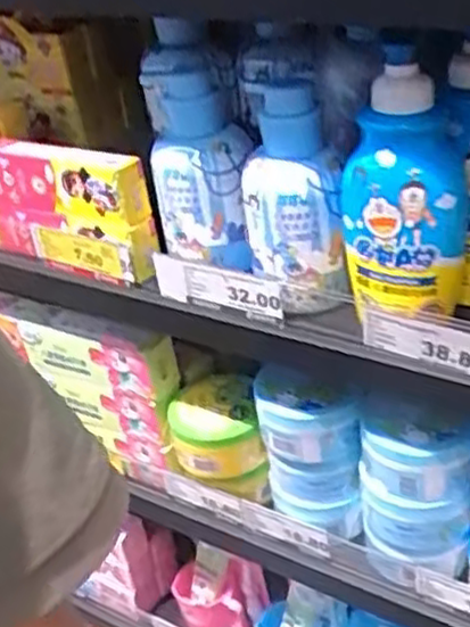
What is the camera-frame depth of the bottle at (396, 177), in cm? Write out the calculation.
Opposite edges: (403, 38), (403, 313)
Physical size parallel to the image plane ≈ 17.4 cm
Size in pixels = 313 - 38 = 275 px
Focal length ≈ 800 px
Depth = focal length * physical size / size in pixels = 800 * 17.4 / 275 = 50.6 cm
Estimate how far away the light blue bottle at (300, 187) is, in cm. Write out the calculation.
Opposite edges: (285, 79), (298, 286)
Physical size parallel to the image plane ≈ 14.5 cm
Size in pixels = sqrt((298 - 285)^2 + (286 - 79)^2) = 207 px
Depth = focal length * physical size / size in pixels = 800 * 14.5 / 207 = 56.0 cm
